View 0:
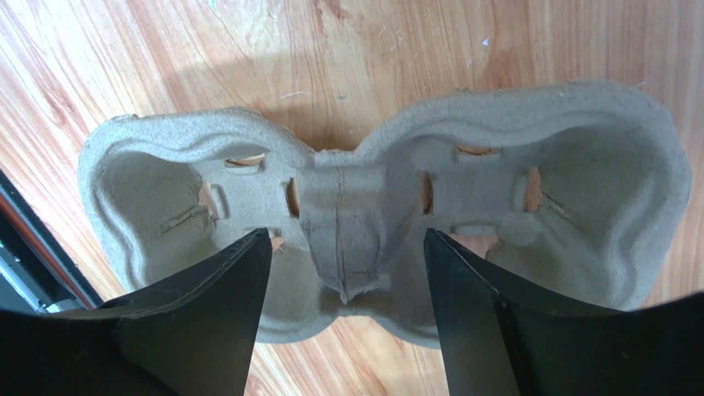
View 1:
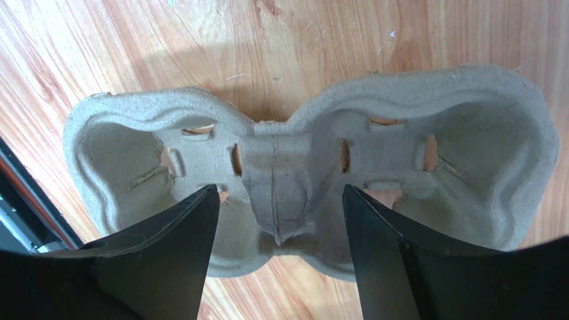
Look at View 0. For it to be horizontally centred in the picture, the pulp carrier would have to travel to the left.
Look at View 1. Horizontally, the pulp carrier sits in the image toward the right.
